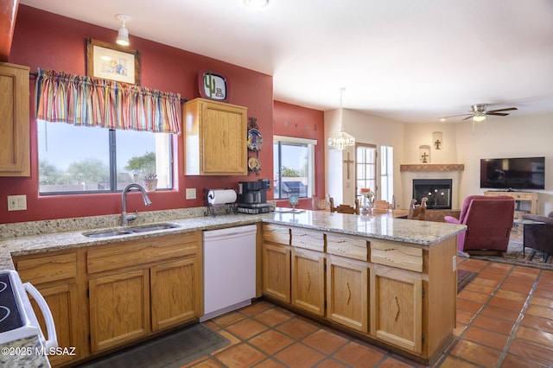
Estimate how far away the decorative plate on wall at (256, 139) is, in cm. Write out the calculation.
Edge pixels: (254, 128), (254, 151)
Physical span ~ 27.5 cm
Span in pixels = 151 - 128 = 23 px
Focal length ~ 320 px
Distance from the camera = focal length * physical span / span in pixels = 320 * 27.5 / 23 = 382.6 cm
